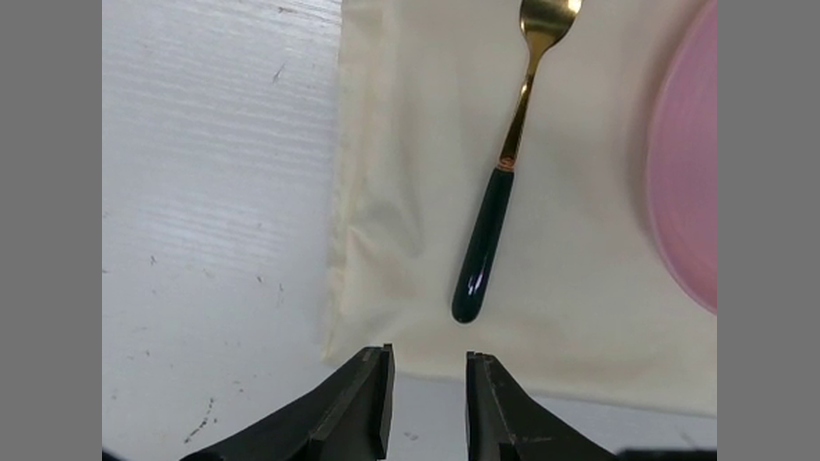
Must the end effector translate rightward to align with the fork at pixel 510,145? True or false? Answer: True
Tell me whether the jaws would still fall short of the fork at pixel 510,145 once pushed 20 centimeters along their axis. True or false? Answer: False
